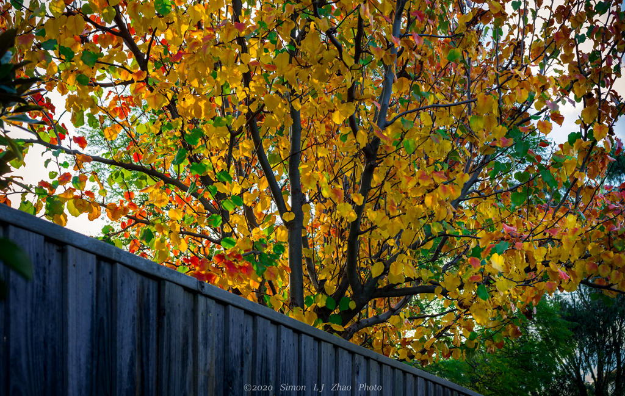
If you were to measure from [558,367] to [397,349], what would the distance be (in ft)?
36.4

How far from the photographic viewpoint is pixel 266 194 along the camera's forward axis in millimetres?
4531

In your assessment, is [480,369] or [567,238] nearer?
[567,238]

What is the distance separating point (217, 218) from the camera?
3568mm

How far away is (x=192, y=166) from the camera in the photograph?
330cm

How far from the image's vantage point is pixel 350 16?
149 inches

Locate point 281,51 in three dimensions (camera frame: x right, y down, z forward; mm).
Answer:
(-193, -915, 3260)

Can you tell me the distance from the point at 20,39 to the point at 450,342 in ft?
13.7

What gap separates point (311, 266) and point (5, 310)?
290 centimetres

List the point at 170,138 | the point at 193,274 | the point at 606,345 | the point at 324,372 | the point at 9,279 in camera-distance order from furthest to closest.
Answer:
the point at 606,345
the point at 170,138
the point at 193,274
the point at 324,372
the point at 9,279

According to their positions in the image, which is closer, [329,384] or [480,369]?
[329,384]

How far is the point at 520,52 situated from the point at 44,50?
341 centimetres

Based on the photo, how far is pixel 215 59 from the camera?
321 cm

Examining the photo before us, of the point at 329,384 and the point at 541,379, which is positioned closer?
the point at 329,384

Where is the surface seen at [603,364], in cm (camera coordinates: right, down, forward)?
(807, 461, 1445)

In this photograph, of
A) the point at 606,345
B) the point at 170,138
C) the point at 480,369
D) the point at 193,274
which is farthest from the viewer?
the point at 606,345

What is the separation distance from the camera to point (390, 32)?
297cm

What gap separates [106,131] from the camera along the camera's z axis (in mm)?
4160

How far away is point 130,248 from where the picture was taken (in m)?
5.83

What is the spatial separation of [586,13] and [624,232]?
143cm

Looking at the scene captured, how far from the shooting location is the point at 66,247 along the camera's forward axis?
60.1 inches

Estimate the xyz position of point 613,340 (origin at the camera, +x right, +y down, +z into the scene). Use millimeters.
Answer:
(8405, 3968, 14555)

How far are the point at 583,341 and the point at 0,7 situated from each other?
15.8m
